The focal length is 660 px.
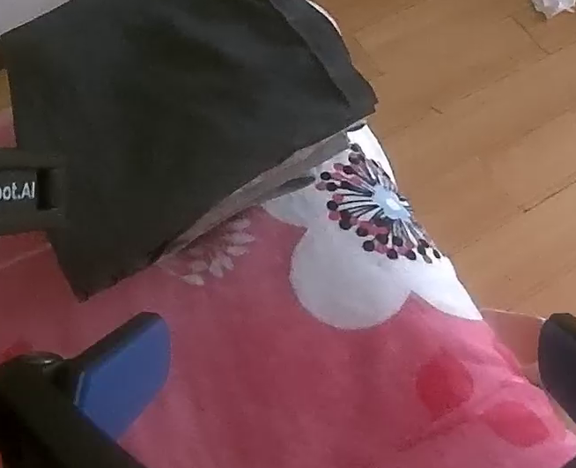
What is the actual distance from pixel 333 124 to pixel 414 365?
7.85 inches

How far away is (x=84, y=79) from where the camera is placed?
1.685 feet

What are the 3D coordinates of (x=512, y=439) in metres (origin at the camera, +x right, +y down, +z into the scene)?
(0.169, 0.161, 0.470)

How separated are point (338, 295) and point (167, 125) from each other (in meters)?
0.196

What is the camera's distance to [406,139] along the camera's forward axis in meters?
1.191

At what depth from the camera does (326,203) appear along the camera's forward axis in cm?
58.1

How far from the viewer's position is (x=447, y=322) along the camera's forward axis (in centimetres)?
53.1

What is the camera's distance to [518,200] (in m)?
1.107

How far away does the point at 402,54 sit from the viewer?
1.272 m

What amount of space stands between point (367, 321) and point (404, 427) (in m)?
0.093

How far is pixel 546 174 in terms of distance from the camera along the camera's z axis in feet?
3.671

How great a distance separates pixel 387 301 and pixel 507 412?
13.4cm

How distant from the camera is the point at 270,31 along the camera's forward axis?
0.492m

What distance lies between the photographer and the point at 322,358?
52.5 centimetres

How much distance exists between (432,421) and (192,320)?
215 millimetres

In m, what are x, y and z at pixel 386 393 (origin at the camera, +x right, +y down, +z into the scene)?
(0.075, 0.126, 0.504)

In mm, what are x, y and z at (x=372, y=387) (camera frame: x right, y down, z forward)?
(65, 121, 508)

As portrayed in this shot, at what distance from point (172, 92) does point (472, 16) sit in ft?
3.242
